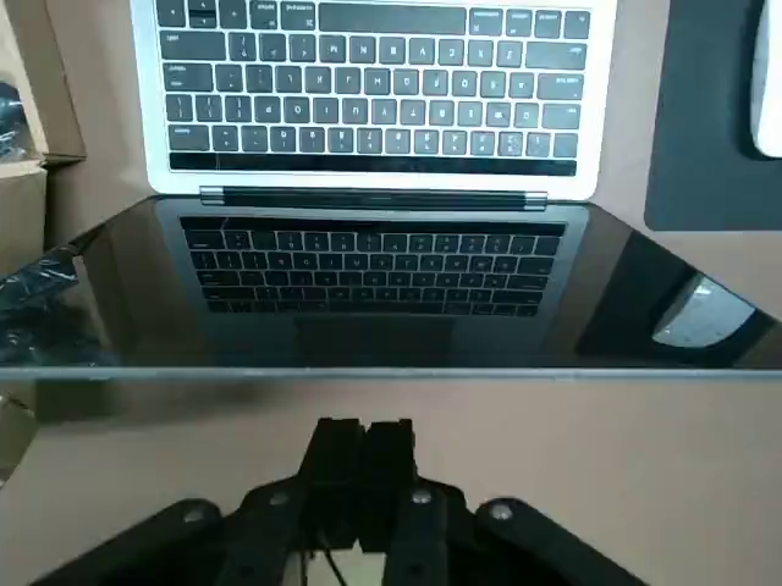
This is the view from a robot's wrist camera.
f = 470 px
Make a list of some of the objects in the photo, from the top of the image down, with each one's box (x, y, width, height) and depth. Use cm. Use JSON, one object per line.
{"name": "black mouse pad", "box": [645, 0, 137, 231], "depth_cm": 33.4}
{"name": "silver laptop", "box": [132, 0, 484, 332], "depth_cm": 31.9}
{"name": "cardboard box", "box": [0, 0, 84, 276], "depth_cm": 27.3}

